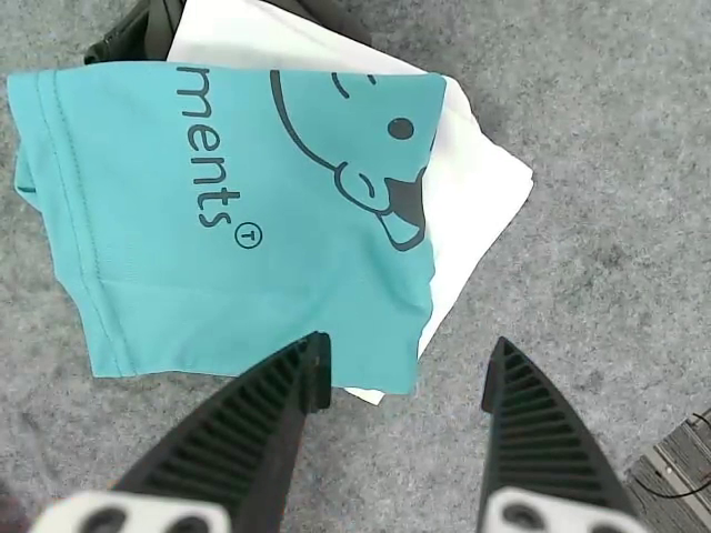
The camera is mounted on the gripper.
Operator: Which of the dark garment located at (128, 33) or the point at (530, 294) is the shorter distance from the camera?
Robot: That's the dark garment located at (128, 33).
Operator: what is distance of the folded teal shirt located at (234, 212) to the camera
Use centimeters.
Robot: Depth: 21.3 centimeters.
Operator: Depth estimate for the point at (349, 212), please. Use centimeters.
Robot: It's 21.4 centimeters away.
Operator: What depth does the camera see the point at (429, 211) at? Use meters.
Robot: Approximately 0.216 meters.
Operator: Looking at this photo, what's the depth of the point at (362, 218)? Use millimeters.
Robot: The point at (362, 218) sits about 215 millimeters away.
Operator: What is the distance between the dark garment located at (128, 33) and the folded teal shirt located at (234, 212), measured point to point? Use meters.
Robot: roughly 0.095 meters
